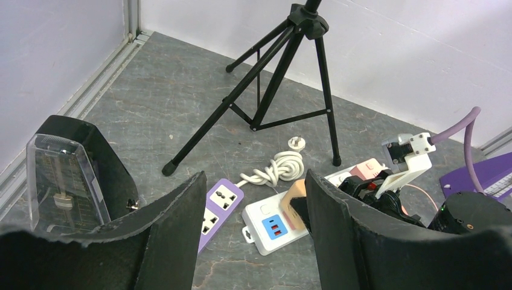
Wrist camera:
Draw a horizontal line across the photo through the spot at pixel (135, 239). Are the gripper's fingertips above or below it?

above

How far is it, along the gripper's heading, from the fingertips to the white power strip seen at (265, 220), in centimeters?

9.1

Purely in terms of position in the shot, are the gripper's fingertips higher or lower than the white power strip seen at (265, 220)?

higher

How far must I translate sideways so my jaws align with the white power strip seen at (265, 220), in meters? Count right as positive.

+0.010

